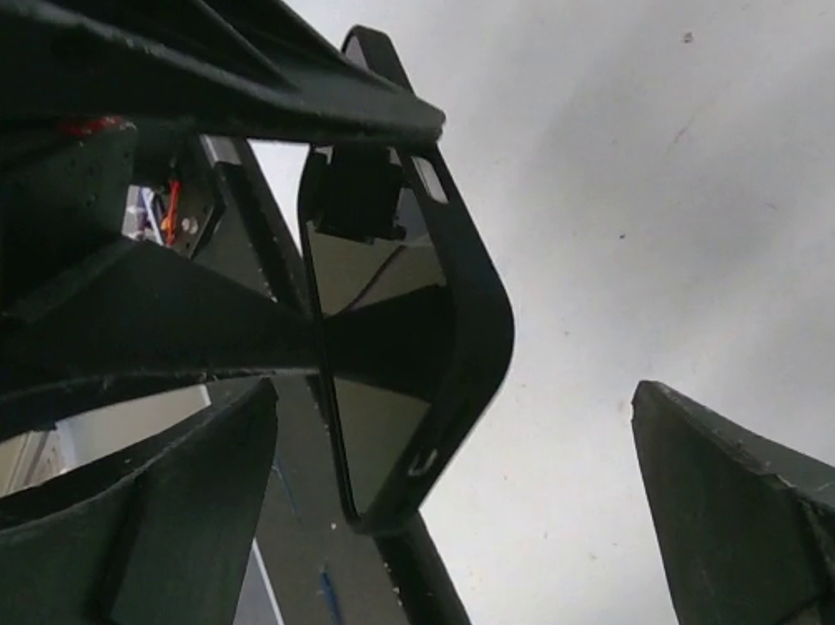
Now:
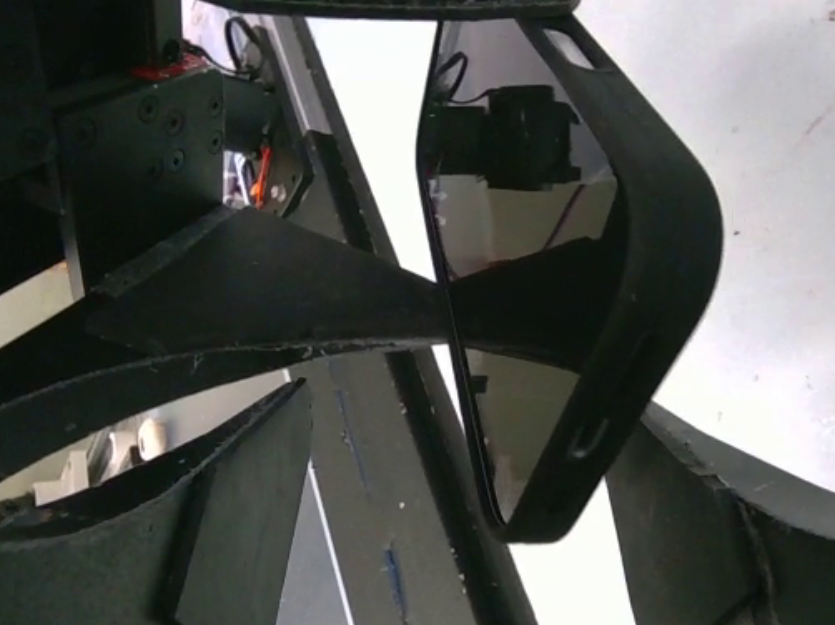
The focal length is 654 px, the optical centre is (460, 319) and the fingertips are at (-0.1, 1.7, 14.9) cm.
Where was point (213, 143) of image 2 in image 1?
[121, 185]
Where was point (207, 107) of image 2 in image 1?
[119, 156]
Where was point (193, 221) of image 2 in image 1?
[96, 252]
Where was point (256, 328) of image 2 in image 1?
[159, 355]
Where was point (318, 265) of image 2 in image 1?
[210, 299]
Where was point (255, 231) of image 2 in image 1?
[154, 265]
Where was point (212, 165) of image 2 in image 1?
[118, 204]
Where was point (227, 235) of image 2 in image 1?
[128, 267]
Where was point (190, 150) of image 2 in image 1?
[102, 193]
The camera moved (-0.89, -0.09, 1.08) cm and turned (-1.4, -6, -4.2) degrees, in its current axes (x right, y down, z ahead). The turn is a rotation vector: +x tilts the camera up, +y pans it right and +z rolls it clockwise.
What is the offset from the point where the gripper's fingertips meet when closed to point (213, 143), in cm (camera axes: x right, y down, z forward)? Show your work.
Match in image 1: (121, 185)
Lens distortion: too large to triangulate
Depth by eye ≈ 16.5 cm
Right of the camera = (x - centre x) · depth / focal length = (213 - 460) · 16.5 / 654 = -6.2 cm
Down from the camera = (y - centre y) · depth / focal length = (143 - 319) · 16.5 / 654 = -4.4 cm
From the fingertips = (right, down, depth) - fingertips = (-6.2, -4.4, 16.5) - (-0.1, 1.7, 14.9) = (-6.1, -6.1, 1.6) cm
Between the fingers? no
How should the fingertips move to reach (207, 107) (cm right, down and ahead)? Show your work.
Match in image 1: (119, 156)
Lens distortion: too large to triangulate
Depth by eye ≈ 15.6 cm
Right of the camera = (x - centre x) · depth / focal length = (207 - 460) · 15.6 / 654 = -6.0 cm
Down from the camera = (y - centre y) · depth / focal length = (107 - 319) · 15.6 / 654 = -5.1 cm
From the fingertips = (right, down, depth) - fingertips = (-6.0, -5.1, 15.6) - (-0.1, 1.7, 14.9) = (-5.9, -6.8, 0.7) cm
Between the fingers? no
